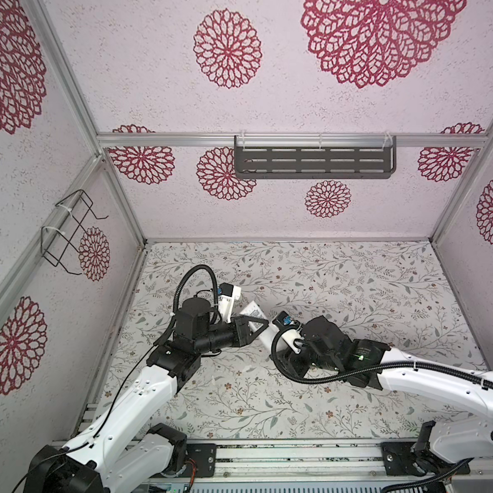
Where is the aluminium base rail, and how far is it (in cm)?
(354, 463), 76.0 cm
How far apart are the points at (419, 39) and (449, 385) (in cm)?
80.8
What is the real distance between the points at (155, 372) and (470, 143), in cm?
107.6
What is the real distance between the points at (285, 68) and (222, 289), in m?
0.602
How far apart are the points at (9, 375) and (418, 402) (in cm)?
98.3
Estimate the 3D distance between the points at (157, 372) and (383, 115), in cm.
89.8
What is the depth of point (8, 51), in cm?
65.0
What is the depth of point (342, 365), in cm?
59.1
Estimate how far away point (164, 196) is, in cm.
112.0
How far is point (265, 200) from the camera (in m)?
1.144
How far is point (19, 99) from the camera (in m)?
0.682
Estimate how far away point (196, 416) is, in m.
0.821
